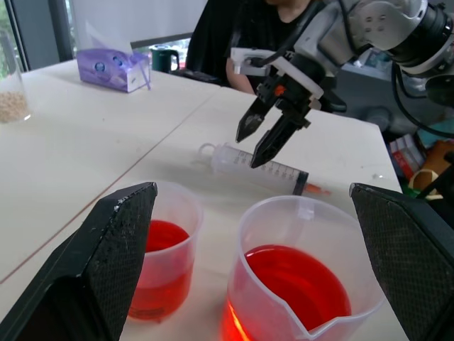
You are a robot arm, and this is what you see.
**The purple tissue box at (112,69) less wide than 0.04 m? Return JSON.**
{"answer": false}

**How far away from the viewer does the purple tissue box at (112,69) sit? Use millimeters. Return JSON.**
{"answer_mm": 601}

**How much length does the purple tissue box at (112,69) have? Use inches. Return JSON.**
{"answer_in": 6.1}

